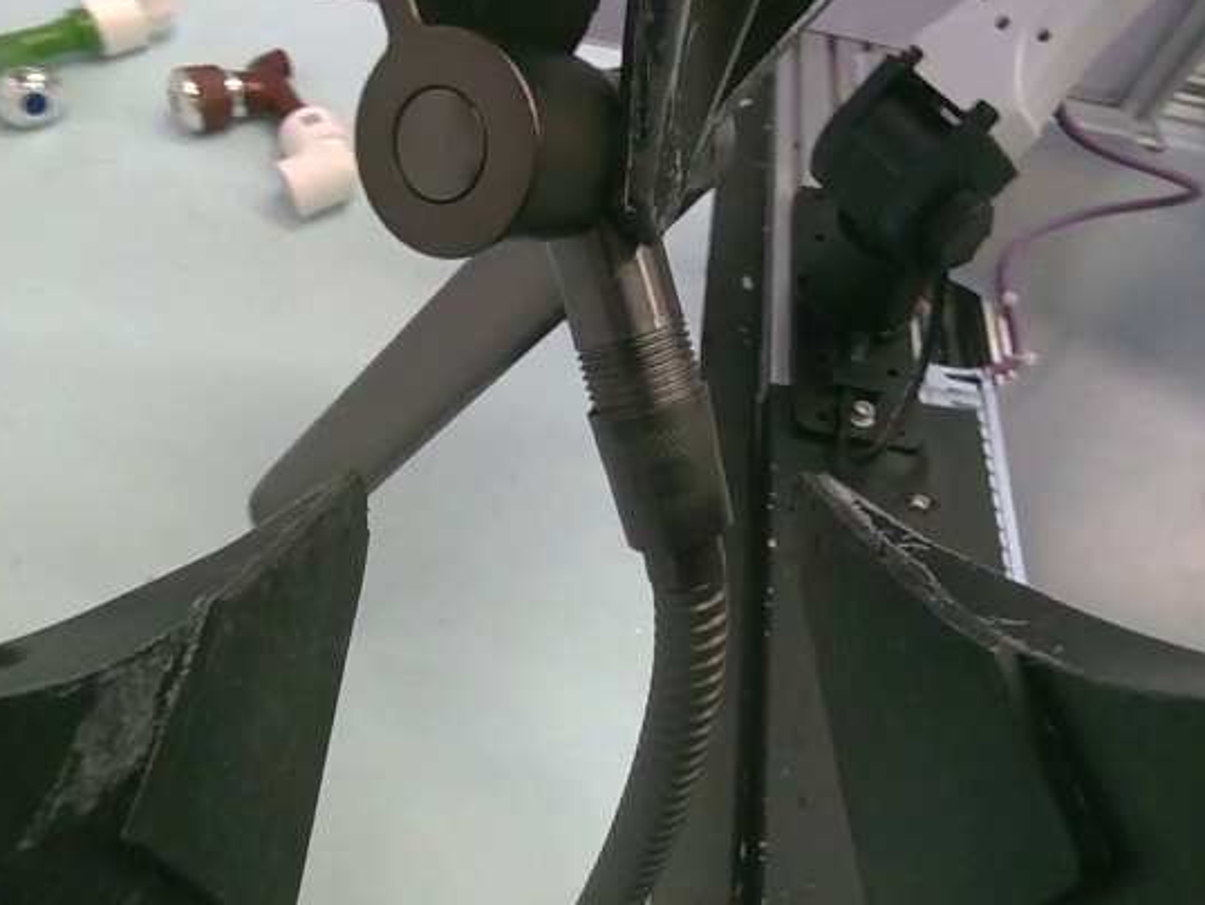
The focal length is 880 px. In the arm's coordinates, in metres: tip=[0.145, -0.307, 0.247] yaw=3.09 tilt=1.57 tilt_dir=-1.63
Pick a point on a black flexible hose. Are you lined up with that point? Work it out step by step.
Black flexible hose: pixel (688, 632)
Spot straight below the gripper: (515, 830)
Offset right in the image ≈ 0.023 m
Offset up in the image ≈ -0.012 m (measured in the arm's xy plane; from this camera angle, the point appears above the landing spot)
Image right, in the arm's axes = (cos(yaw), sin(yaw)) = (cos(3.09), sin(3.09)) = (-0.999, 0.052)
Image up, in the arm's axes = (-sin(yaw), cos(yaw)) = (-0.052, -0.999)
Move = offset right × image right + offset up × image up = 0.023 × (-0.999, 0.052) + (-0.012) × (-0.052, -0.999) = (-0.022, 0.013) m
Goal = tip + move = (0.145, -0.307) + (-0.022, 0.013) = (0.123, -0.294) m
Distance to move = √((-0.022)² + 0.013²) = 0.026 m
Lined up (within 0.02 m)? 0.026 ≥ 0.02, so no
